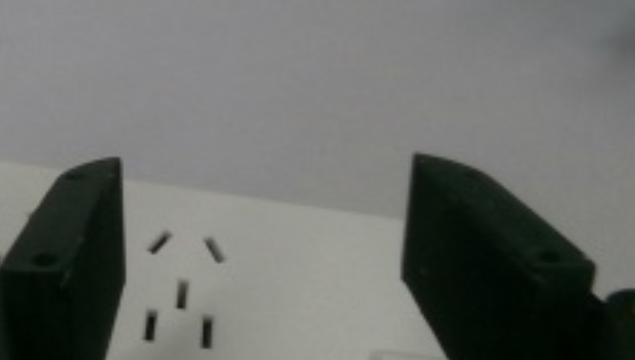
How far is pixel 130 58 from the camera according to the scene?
23.3cm

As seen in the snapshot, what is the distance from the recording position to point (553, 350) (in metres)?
0.078

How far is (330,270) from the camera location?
0.160 meters

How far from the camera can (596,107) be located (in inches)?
11.65

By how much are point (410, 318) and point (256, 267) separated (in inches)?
1.54

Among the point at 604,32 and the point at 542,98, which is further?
the point at 604,32

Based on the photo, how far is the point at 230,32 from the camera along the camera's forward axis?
26.3 centimetres

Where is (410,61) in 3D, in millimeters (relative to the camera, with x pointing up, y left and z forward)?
(52, -39, 284)

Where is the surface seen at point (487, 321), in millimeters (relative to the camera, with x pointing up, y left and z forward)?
(-18, -21, 84)

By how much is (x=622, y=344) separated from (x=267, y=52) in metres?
0.210

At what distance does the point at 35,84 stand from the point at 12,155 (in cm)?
3.7

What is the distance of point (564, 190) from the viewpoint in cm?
24.9

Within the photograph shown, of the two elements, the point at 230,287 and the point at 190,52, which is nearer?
the point at 230,287

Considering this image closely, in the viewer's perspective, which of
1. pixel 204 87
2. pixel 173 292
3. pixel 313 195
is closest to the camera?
pixel 173 292

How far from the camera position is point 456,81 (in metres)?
0.282

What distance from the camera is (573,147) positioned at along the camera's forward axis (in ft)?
0.887

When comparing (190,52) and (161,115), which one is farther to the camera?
(190,52)

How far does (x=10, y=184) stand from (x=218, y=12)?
0.489 ft

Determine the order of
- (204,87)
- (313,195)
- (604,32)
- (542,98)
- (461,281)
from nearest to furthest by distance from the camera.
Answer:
(461,281) → (313,195) → (204,87) → (542,98) → (604,32)

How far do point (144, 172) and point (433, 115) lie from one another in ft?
0.399

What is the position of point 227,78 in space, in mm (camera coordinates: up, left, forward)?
(40, 36, 241)

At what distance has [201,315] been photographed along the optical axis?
139mm

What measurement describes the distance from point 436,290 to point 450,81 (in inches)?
7.74
